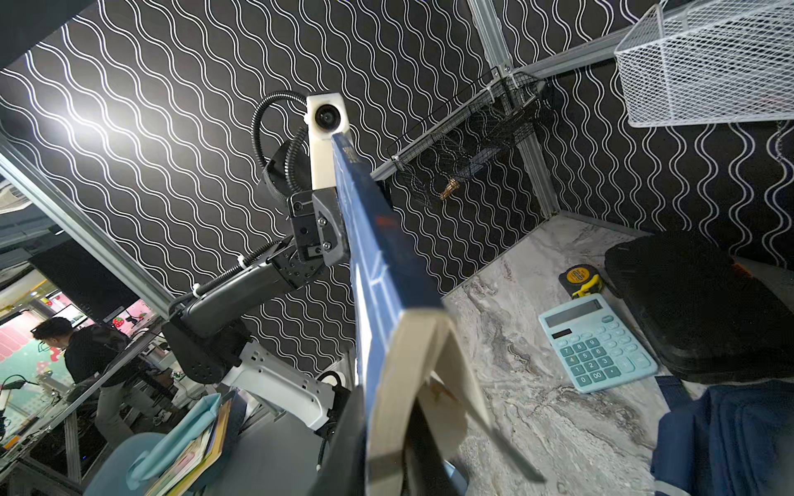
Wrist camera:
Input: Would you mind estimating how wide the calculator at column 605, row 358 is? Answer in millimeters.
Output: ~121 millimeters
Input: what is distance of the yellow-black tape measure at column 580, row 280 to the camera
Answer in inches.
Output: ~23.3 inches
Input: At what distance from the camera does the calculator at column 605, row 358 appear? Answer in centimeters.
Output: ~46.7 centimeters
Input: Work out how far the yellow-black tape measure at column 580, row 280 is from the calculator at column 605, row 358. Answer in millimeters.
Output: ~173 millimeters
